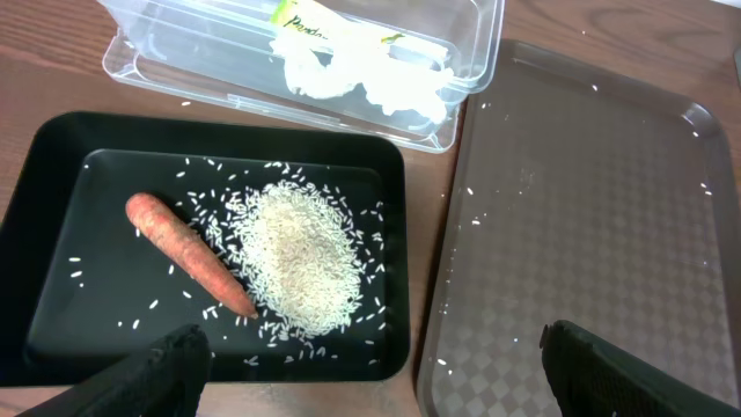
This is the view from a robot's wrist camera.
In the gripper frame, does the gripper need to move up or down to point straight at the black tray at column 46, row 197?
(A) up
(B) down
(B) down
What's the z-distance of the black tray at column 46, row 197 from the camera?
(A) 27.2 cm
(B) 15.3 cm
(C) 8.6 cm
(A) 27.2 cm
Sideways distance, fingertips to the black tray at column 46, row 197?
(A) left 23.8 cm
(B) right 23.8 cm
(A) left 23.8 cm
